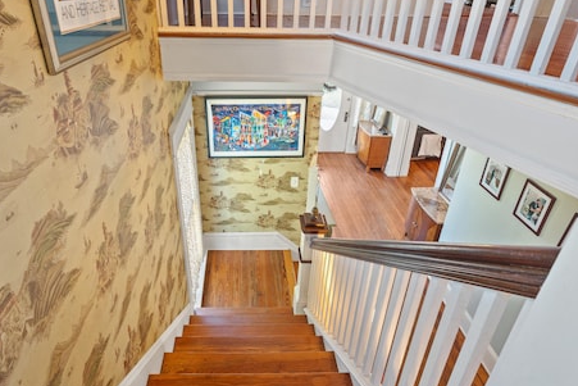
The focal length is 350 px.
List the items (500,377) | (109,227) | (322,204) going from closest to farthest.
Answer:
(500,377)
(109,227)
(322,204)

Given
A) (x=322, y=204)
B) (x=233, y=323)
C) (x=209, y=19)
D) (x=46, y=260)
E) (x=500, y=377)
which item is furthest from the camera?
(x=322, y=204)

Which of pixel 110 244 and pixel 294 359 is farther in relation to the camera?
pixel 294 359

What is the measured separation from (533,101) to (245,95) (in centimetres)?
315

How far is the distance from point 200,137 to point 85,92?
3.05m

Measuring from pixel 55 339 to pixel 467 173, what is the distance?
3.57 metres

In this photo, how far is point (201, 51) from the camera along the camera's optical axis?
2051 mm

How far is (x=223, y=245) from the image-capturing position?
15.8 ft

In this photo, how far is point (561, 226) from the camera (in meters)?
2.52

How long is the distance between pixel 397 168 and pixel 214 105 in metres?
4.01

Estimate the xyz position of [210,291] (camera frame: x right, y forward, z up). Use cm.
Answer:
(-97, 426, -119)

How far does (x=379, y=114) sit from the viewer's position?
6.88 meters

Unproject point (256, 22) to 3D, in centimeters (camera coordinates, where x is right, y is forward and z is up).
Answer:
(-25, 262, 130)

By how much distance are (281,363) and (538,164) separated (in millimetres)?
1623

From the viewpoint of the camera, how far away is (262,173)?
4.41 m

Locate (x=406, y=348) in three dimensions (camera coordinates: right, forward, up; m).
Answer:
(0.41, 1.33, -0.54)

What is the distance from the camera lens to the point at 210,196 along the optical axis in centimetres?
448

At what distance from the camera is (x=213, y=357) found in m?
2.13

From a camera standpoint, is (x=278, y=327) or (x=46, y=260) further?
(x=278, y=327)

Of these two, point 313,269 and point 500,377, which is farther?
point 313,269

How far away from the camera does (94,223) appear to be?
3.78 feet

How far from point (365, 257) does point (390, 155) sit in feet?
18.1

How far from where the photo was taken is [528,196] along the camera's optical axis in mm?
2797
